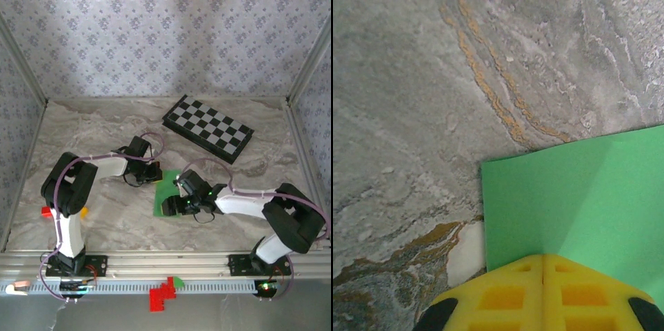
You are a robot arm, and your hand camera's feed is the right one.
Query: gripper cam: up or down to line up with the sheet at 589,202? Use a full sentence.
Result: For the jaws to point directly at the sheet at 589,202, the camera frame direction is up.
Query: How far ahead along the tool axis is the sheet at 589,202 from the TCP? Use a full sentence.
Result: Along where the gripper points, the separation between its tips and the sheet at 589,202 is 0.017m.
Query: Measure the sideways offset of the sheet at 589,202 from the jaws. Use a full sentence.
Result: For the fingers to line up with the sheet at 589,202, the hand should shift 0.018m right.
